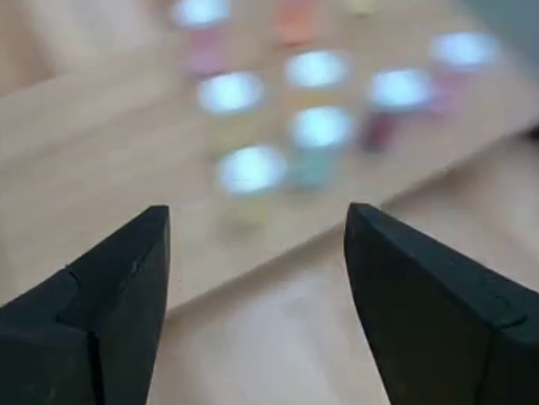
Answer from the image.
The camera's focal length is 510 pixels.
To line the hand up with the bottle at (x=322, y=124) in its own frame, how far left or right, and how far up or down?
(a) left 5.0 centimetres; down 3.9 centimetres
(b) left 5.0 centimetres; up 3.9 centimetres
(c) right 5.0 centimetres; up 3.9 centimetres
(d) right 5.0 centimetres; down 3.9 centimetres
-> d
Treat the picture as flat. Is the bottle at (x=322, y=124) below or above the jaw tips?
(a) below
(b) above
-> b
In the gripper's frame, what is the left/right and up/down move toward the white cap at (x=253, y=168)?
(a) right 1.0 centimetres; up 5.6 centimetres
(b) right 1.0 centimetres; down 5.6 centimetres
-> b
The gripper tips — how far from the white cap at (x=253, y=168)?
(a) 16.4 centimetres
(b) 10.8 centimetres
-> a
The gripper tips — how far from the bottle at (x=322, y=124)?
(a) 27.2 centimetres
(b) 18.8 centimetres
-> b
